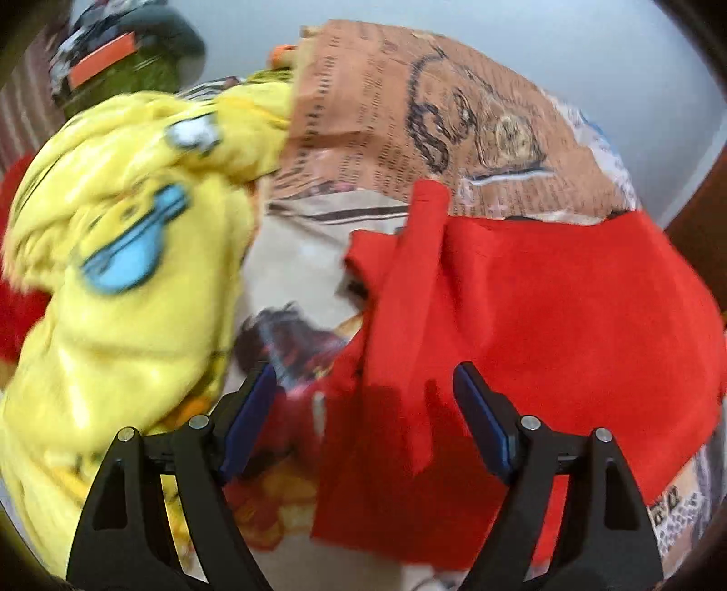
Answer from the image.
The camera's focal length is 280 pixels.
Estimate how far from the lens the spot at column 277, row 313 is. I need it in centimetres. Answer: Around 18.4 centimetres.
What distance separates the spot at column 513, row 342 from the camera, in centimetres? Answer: Roughly 15.8 centimetres.
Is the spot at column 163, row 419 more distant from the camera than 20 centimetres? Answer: no
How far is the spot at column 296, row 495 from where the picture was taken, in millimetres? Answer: I'd estimate 130 millimetres.
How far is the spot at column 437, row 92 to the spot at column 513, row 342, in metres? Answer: Just about 0.252 metres.
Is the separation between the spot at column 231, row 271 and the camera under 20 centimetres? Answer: yes
